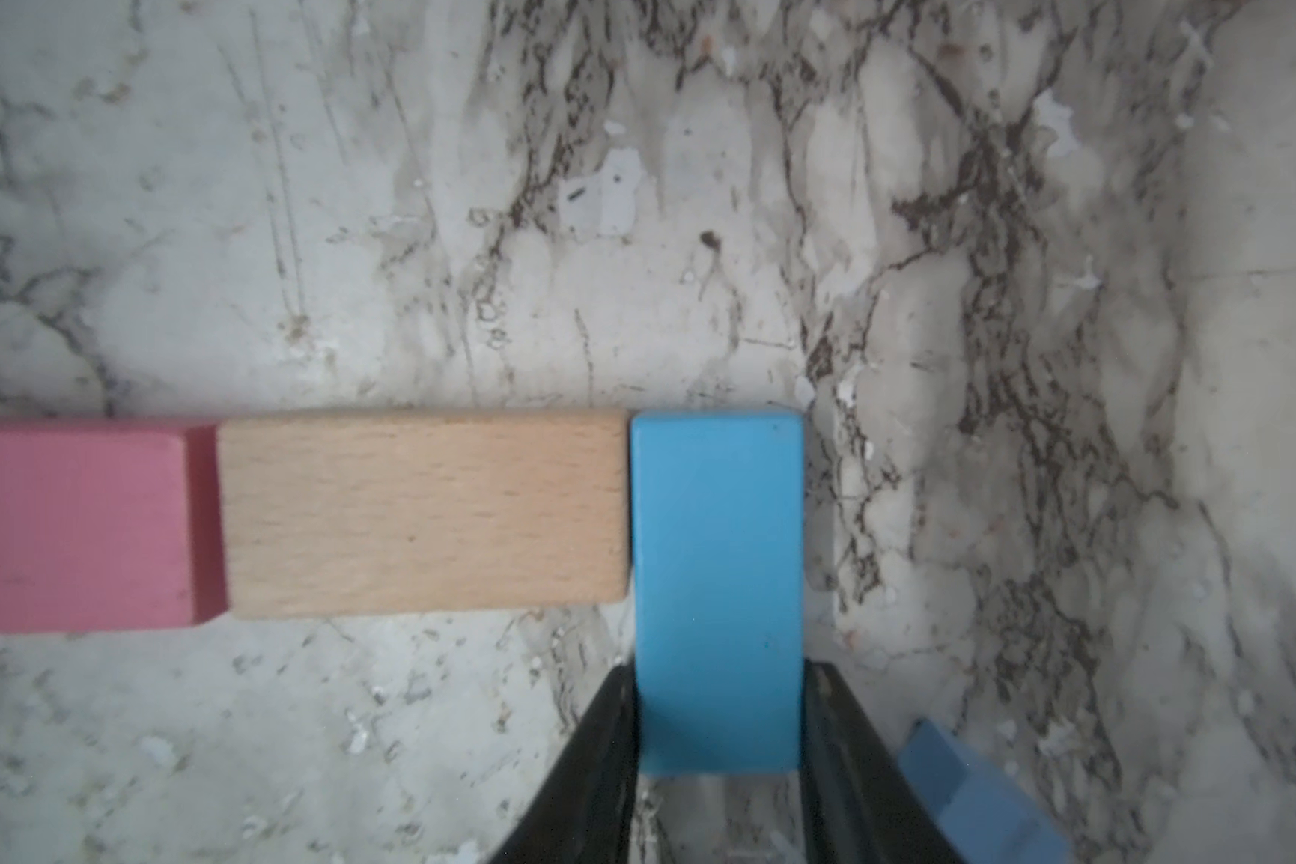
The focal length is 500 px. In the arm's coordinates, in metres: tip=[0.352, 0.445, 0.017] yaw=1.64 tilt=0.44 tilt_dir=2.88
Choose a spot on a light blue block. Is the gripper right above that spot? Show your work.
Light blue block: pixel (719, 579)
Spot straight below the gripper: (712, 699)
Offset right in the image ≈ 0.000 m
Offset up in the image ≈ 0.025 m
Image right, in the arm's axes = (cos(yaw), sin(yaw)) = (cos(1.64), sin(1.64)) = (-0.069, 0.998)
Image up, in the arm's axes = (-sin(yaw), cos(yaw)) = (-0.998, -0.069)
Move = offset right × image right + offset up × image up = 0.000 × (-0.069, 0.998) + 0.025 × (-0.998, -0.069) = (-0.025, -0.002) m
New position = tip + move = (0.352, 0.445) + (-0.025, -0.002) = (0.327, 0.443) m
Length of the move = √((-0.025)² + (-0.002)²) = 0.025 m
Lined up (within 0.02 m)? 0.025 ≥ 0.02, so no
